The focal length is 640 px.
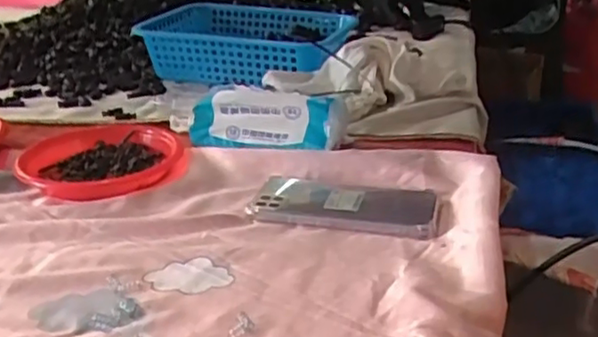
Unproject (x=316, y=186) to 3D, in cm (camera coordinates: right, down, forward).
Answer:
(1.6, 1.7, 60.0)

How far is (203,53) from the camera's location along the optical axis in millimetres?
960

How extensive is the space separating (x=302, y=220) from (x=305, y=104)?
16.6cm

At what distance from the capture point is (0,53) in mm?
1142

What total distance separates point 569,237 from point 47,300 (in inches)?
33.32

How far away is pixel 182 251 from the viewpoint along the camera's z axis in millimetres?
508

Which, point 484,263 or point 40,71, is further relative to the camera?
point 40,71

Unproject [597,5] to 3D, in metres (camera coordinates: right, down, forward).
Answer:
(0.992, -0.540, 2.127)

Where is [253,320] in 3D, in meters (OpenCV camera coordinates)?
(-0.030, 0.100, 0.420)

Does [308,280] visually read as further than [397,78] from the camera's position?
No

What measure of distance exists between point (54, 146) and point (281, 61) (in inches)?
13.86

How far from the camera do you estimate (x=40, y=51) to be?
3.737 ft

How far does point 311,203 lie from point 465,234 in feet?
0.446

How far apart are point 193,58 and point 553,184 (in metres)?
0.642

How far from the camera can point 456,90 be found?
0.913 meters

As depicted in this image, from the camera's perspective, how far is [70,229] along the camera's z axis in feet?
1.782

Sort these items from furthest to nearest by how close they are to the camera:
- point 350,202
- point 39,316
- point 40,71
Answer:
point 40,71 > point 350,202 > point 39,316

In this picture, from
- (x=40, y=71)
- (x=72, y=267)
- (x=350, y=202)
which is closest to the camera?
(x=72, y=267)

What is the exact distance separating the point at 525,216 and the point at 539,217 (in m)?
0.027

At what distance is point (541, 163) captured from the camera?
119.4cm

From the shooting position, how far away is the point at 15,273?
489mm

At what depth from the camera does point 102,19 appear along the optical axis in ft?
3.804
